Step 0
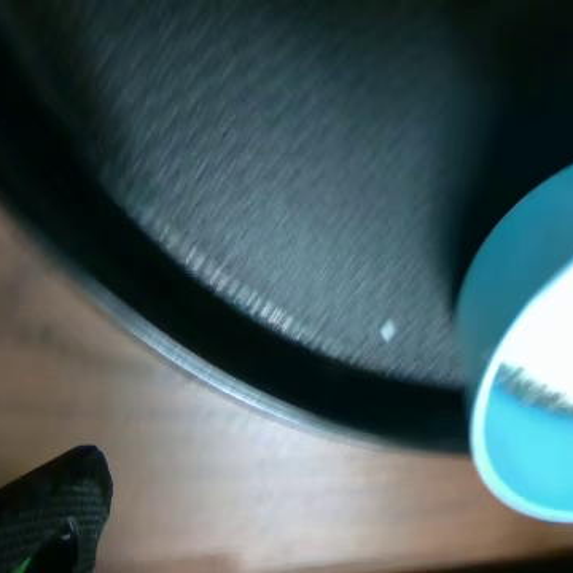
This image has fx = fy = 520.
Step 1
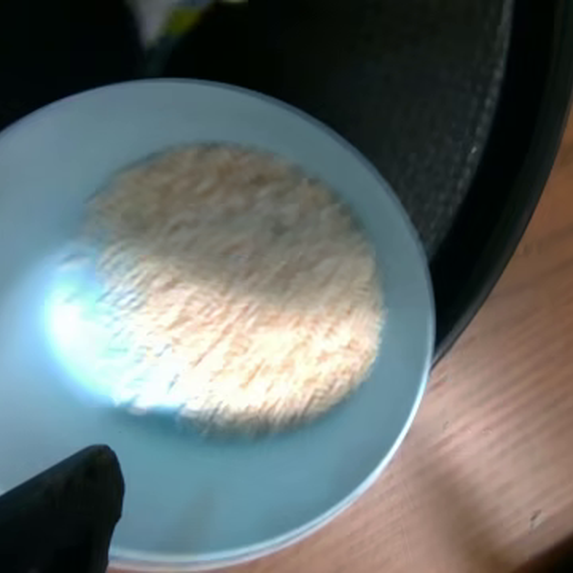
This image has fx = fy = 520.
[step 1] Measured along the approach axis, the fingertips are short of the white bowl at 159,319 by 6.4 cm.
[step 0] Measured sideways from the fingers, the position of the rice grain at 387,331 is 1.2 cm to the right.
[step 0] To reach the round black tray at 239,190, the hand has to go left.
